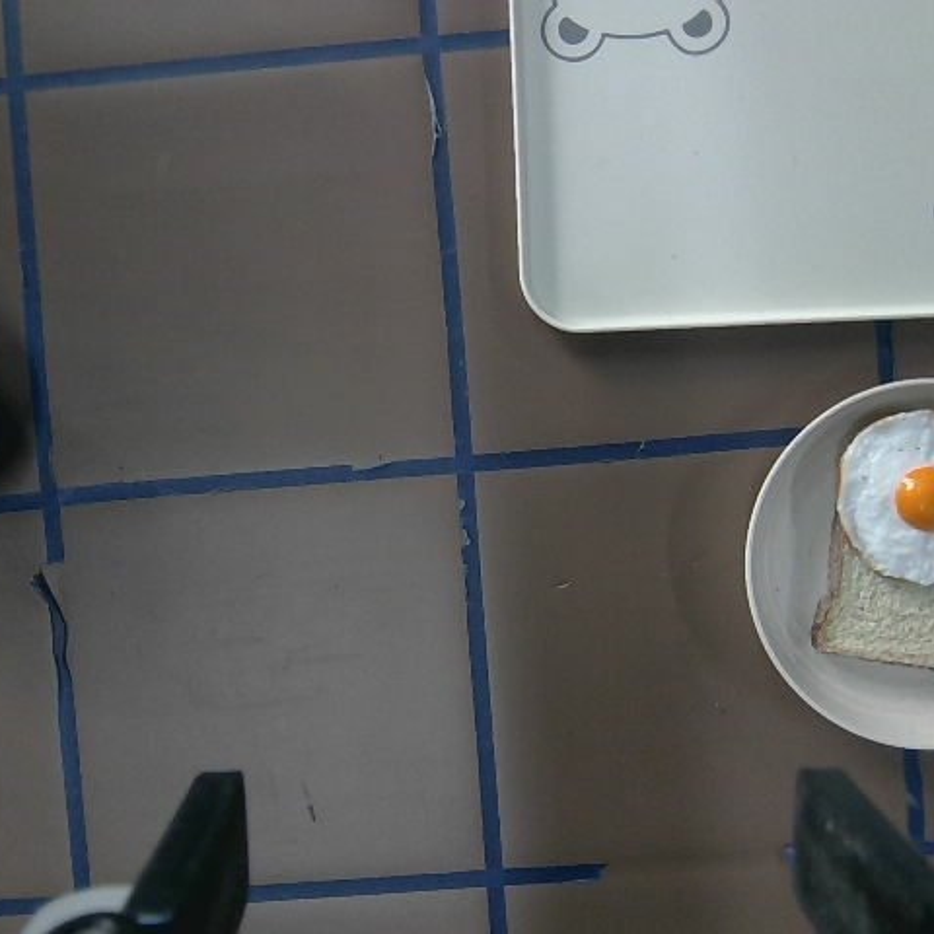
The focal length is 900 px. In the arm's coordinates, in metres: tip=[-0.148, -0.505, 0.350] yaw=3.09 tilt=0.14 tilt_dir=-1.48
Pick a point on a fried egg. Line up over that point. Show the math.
Fried egg: at (925, 477)
Going straight down, the gripper lands at: (484, 587)
Error right in the image ~ 0.231 m
Error up in the image ~ 0.057 m
Image right, in the arm's axes = (cos(yaw), sin(yaw)) = (cos(3.09), sin(3.09)) = (-0.999, 0.052)
Image up, in the arm's axes = (-sin(yaw), cos(yaw)) = (-0.052, -0.999)
Move = error right * image right + error up * image up = 0.231 * (-0.999, 0.052) + 0.057 * (-0.052, -0.999) = (-0.234, -0.045) m
Target = tip + move = (-0.148, -0.505) + (-0.234, -0.045) = (-0.382, -0.550) m
Distance to move = sqrt((-0.234)**2 + (-0.045)**2) = 0.238 m
Lined up before the move (within 0.02 m)? 0.238 >= 0.02, so no
